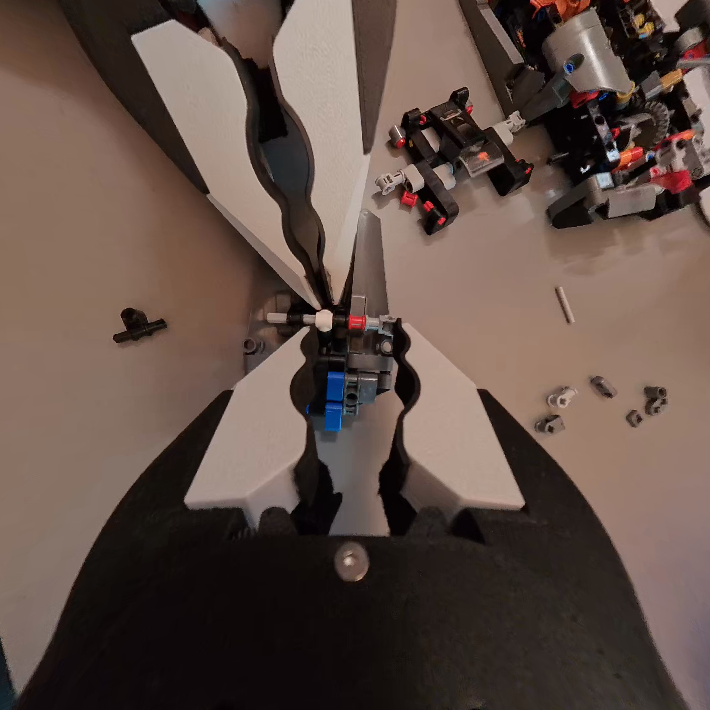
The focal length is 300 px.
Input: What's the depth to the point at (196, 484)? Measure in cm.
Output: Maybe 6.5 cm.
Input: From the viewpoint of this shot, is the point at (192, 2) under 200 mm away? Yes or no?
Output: Yes
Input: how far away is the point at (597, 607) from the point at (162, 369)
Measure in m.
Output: About 0.178 m.
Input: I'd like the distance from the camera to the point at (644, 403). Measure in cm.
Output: About 19.2 cm.
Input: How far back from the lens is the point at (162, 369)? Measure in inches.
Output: Looks like 6.1 in.
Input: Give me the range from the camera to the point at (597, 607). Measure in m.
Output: I'd say 0.048 m.
